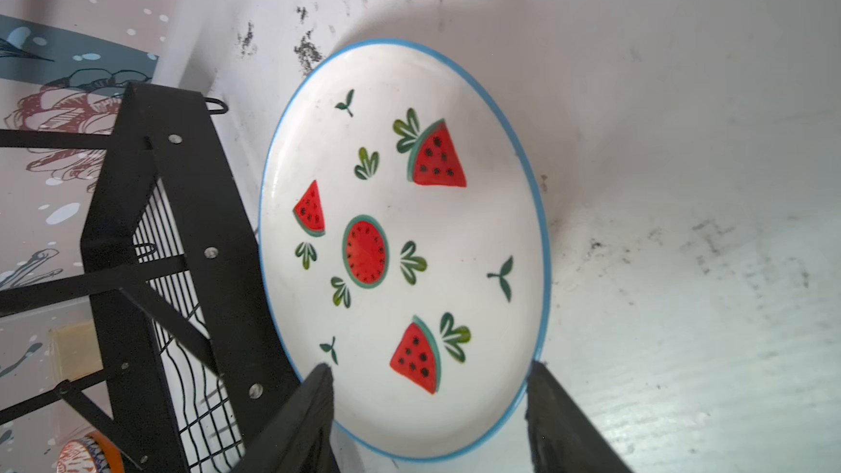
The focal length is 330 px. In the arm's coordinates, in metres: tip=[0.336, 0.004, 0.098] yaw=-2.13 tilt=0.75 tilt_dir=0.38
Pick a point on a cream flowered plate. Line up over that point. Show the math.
Cream flowered plate: pixel (407, 257)
Going straight down, the gripper lands at: (507, 311)
Gap right in the image ≈ -0.060 m
Gap up in the image ≈ 0.013 m
Image right, in the arm's axes = (cos(yaw), sin(yaw)) = (cos(-2.13), sin(-2.13)) = (-0.531, -0.848)
Image up, in the arm's axes = (-sin(yaw), cos(yaw)) = (0.848, -0.531)
Move = gap right × image right + gap up × image up = -0.060 × (-0.531, -0.848) + 0.013 × (0.848, -0.531) = (0.043, 0.044) m
New position = tip + move = (0.336, 0.004) + (0.043, 0.044) = (0.379, 0.048) m
Length of the move = √(0.043² + 0.044²) = 0.062 m
Already lined up (within 0.02 m)? 0.062 ≥ 0.02, so no
